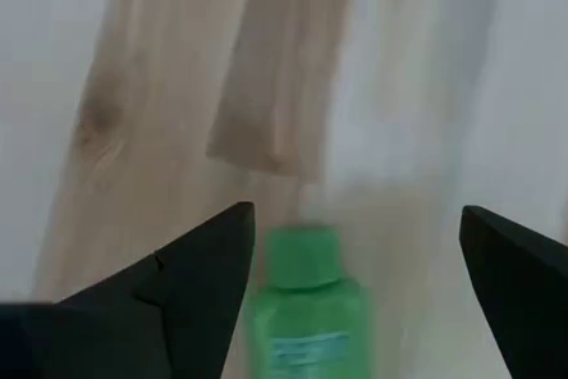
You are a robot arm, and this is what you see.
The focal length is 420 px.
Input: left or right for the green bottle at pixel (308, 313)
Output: left
